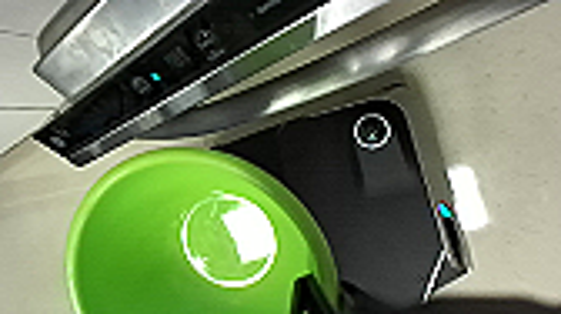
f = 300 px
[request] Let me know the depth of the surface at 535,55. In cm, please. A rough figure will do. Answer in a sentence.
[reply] The depth of the surface at 535,55 is 59 centimetres.
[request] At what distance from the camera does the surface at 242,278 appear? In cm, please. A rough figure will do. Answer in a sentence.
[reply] Seen from the camera, the surface at 242,278 lies at a depth of 19 centimetres.
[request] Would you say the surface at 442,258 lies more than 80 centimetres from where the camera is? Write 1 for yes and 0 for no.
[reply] 0
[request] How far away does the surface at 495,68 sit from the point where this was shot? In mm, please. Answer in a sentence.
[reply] The depth of the surface at 495,68 is 619 millimetres.
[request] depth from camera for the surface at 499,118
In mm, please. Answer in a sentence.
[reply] The surface at 499,118 sits 626 millimetres from the camera.
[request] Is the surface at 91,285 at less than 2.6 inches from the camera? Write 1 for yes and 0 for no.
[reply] 0
